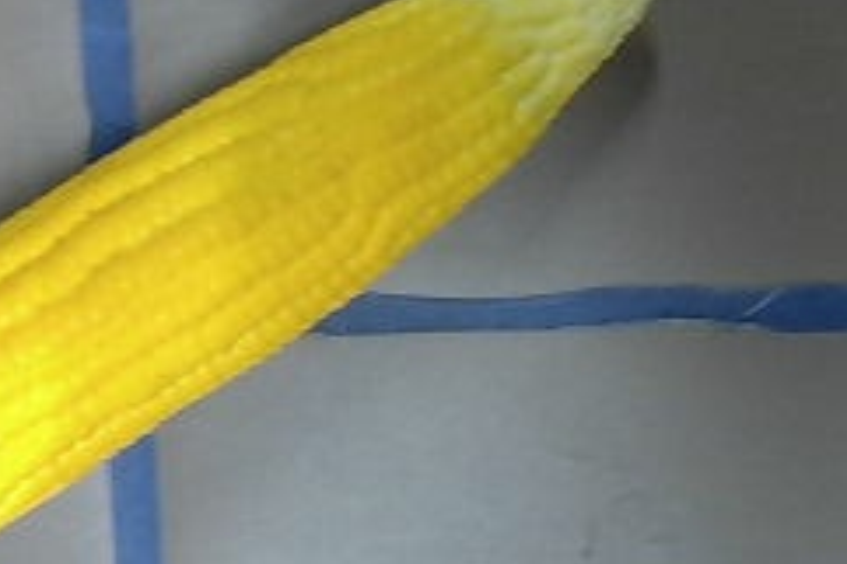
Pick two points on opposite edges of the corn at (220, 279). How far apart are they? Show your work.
True size ≈ 4.6 cm
Edge pixels: (134, 145), (268, 355)
Size in pixels = √((268 - 134)² + (355 - 145)²) = 249 px
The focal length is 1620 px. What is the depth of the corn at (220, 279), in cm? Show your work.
Depth = focal length × true size / size in pixels = 1620 × 4.6 / 249 = 29.9 cm
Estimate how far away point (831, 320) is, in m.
0.353
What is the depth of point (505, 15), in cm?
30.3
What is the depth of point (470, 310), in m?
0.344
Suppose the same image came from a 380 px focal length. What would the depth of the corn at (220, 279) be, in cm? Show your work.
Depth = focal length × true size / size in pixels = 380 × 4.6 / 249 = 7.0 cm
